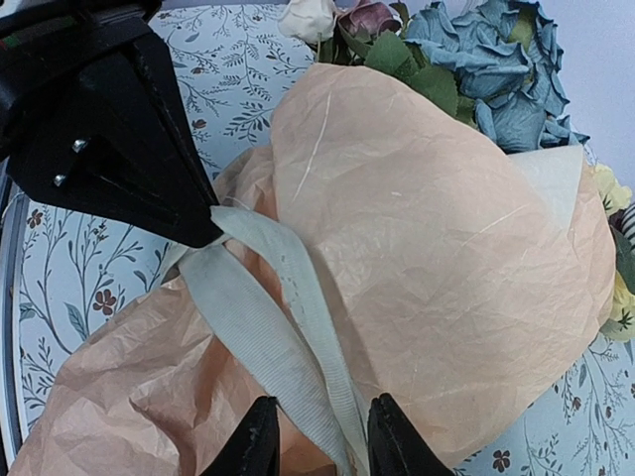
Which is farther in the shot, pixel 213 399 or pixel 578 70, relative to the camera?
pixel 578 70

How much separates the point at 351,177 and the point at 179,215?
0.069m

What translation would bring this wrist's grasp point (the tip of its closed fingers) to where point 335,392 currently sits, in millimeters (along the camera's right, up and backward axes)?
(4, 5, -2)

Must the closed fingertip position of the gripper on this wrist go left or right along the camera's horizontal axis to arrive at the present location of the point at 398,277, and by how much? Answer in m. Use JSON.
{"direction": "right", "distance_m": 0.027}

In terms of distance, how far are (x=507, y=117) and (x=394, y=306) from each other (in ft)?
0.413

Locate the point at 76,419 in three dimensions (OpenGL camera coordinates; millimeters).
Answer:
(-84, -64, -84)

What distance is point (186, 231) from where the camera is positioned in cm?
12.3

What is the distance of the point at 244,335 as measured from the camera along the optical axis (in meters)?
0.100

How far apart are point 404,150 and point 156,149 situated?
0.308 feet

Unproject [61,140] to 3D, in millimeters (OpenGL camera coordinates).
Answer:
(-79, 29, -79)

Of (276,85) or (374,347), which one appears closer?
(374,347)

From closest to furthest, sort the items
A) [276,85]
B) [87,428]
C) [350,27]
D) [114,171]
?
[87,428] → [114,171] → [350,27] → [276,85]

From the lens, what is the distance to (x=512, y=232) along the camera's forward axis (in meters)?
0.116

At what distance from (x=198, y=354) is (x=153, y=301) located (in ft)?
0.165

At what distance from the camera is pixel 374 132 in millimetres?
140

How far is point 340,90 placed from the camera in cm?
16.0

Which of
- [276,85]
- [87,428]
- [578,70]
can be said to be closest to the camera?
[87,428]

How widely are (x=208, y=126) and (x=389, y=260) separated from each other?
20.2 centimetres

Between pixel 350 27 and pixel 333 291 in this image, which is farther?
pixel 350 27

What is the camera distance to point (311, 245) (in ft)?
0.404

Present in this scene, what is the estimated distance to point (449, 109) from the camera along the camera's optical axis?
0.150 m

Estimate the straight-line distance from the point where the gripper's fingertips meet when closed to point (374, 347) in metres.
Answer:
0.035

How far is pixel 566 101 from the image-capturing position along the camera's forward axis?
178mm

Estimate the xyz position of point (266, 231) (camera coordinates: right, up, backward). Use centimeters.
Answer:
(-1.8, 0.1, -11.3)

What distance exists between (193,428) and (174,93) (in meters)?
0.115

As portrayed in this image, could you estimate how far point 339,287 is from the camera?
0.118 meters

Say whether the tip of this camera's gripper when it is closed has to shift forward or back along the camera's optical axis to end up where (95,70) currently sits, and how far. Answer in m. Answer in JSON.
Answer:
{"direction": "back", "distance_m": 0.023}
